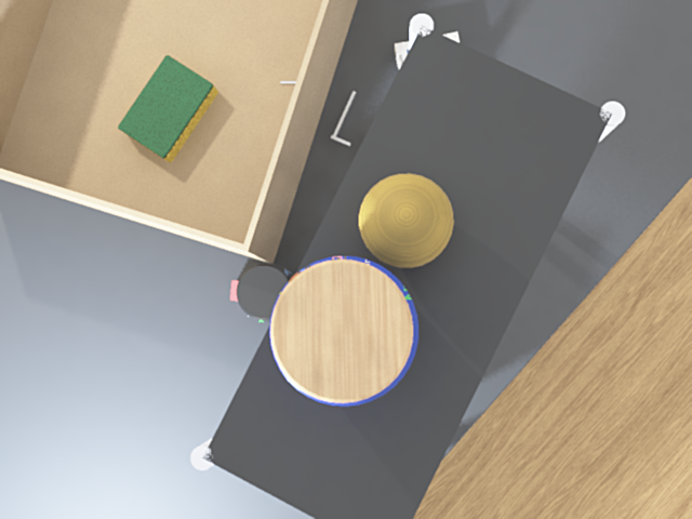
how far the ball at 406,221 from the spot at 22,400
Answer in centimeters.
70.6
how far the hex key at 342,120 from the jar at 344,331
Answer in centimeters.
60.9
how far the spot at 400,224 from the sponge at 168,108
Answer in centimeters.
56.7
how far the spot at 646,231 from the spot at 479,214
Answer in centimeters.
128.5
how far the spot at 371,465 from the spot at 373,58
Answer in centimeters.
60.8
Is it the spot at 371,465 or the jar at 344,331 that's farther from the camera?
spot at 371,465
